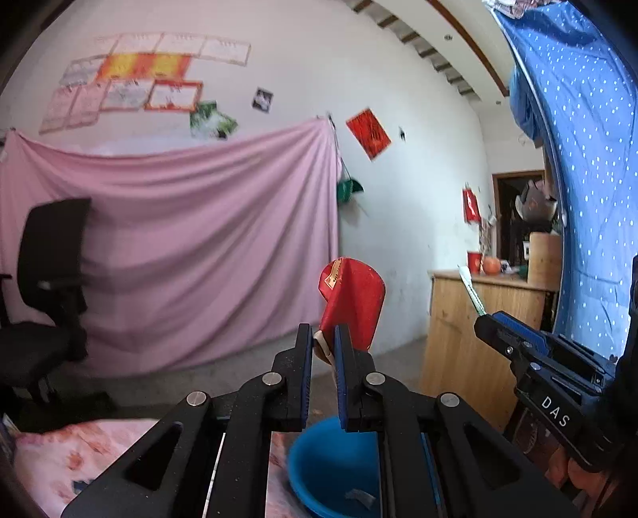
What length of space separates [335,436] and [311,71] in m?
1.80

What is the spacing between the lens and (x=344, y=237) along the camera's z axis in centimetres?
144.0

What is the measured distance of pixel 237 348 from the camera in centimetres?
106.5

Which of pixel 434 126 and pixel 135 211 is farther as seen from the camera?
pixel 434 126

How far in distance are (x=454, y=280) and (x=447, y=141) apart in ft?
7.58

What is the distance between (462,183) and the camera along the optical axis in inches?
93.75

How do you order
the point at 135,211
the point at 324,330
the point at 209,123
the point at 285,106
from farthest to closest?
the point at 285,106 > the point at 209,123 > the point at 135,211 > the point at 324,330

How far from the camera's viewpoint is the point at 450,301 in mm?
713

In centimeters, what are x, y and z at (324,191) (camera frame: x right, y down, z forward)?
(2.6, -41.1, 125.6)

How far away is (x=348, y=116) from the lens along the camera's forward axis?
1.40 metres

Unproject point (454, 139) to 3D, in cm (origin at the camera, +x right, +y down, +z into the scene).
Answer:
(159.3, -153.4, 228.8)

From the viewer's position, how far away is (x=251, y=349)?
1162mm

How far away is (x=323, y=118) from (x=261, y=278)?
1005 mm

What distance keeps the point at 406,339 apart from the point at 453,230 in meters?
1.25

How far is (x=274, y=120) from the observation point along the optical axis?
44.52 inches

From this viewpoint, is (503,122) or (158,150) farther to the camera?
(503,122)

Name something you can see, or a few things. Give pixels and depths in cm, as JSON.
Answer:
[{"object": "creased glossy red carton", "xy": [353, 305], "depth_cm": 14.2}]

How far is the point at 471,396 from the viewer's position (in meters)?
0.62
